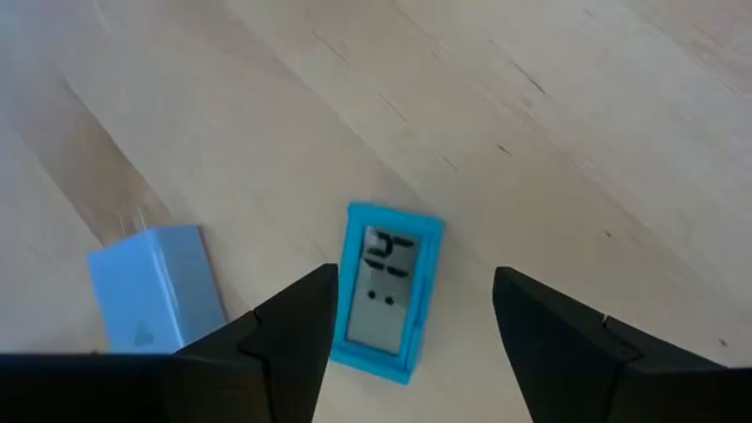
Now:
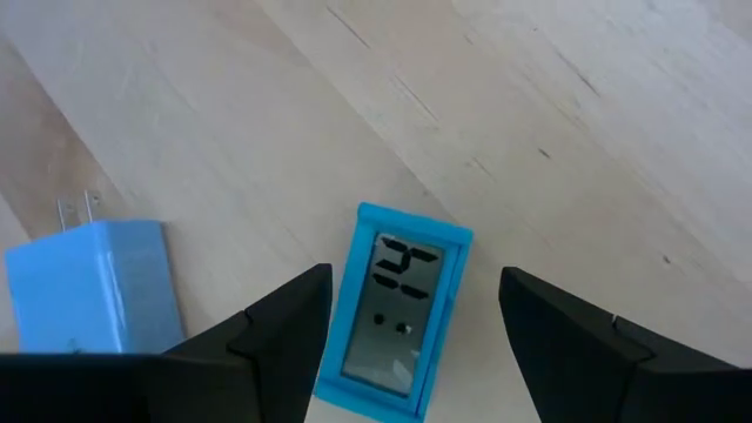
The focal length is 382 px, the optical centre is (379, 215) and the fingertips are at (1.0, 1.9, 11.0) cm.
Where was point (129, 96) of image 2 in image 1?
[162, 120]
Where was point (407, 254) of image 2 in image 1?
[390, 241]
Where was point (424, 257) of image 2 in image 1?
[404, 244]
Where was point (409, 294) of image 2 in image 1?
[393, 273]
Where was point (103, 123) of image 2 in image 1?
[146, 147]
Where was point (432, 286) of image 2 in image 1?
[412, 266]
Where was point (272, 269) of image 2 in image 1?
[287, 258]
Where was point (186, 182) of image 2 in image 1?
[214, 191]
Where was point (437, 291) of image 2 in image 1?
[416, 271]
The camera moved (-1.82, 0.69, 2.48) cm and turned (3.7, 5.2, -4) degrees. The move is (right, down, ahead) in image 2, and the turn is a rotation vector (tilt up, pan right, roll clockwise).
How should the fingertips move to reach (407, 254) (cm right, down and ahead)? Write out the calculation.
Match in image 1: (390, 241)
Lens distortion: small
With the camera's turn undone = (390, 241) rotated by (-3.7, -5.2, 4) degrees = (353, 265)
Shift in x = 353 − 407 = -54 px
Pixels from centre = 353 − 379 = -26 px
Depth = (focal length × move right − pixels from centre × move ahead) / shift = (382 × (-1.82) − (-26) × 2.48) / (-54) = (-695.24 − (-64.48)) / (-54) = -630.76 / (-54) = 11.7 cm
Right of the camera = (x − centre x) × depth / focal length = (407 − 379) × 11.7 / 382 = 0.9 cm
Down from the camera = (y − centre y) × depth / focal length = (254 − 215) × 11.7 / 382 = 1.2 cm
From the fingertips = (right, down, depth) − fingertips = (0.9, 1.2, 11.7) − (1.0, 1.9, 11.0) = (-0.1, -0.7, 0.7) cm
Would closing now pinch that exact spot? maybe
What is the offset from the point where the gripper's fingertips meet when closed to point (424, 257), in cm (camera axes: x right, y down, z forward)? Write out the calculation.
Match in image 1: (404, 244)
Lens distortion: small
With the camera's turn undone = (404, 244) rotated by (-3.7, -5.2, 4) degrees = (366, 269)
Shift in x = 366 − 424 = -58 px
Pixels from centre = 366 − 379 = -13 px
Depth = (focal length × move right − pixels from centre × move ahead) / shift = (382 × (-1.82) − (-13) × 2.48) / (-58) = (-695.24 − (-32.24)) / (-58) = -663 / (-58) = 11.4 cm
Right of the camera = (x − centre x) × depth / focal length = (424 − 379) × 11.4 / 382 = 1.3 cm
Down from the camera = (y − centre y) × depth / focal length = (257 − 215) × 11.4 / 382 = 1.3 cm
From the fingertips = (right, down, depth) − fingertips = (1.3, 1.3, 11.4) − (1.0, 1.9, 11.0) = (0.3, -0.6, 0.4) cm
Would closing now pinch that exact spot? maybe
